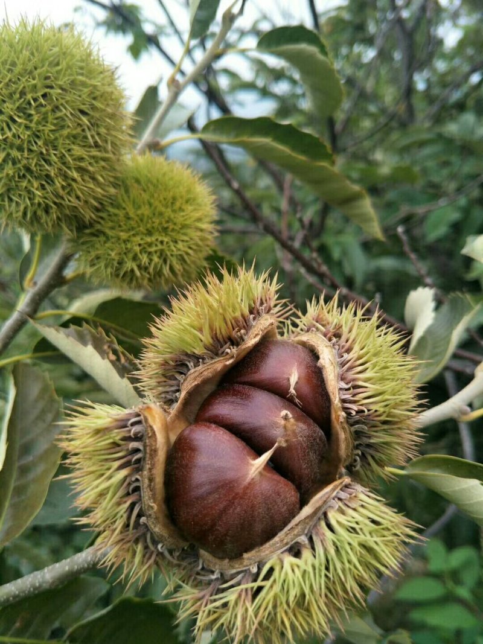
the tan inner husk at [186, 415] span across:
0.046 metres
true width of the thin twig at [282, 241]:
0.003 metres
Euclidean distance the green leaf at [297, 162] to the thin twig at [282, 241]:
0.058 metres
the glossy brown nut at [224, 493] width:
0.031 metres
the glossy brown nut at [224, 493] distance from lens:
0.178 metres
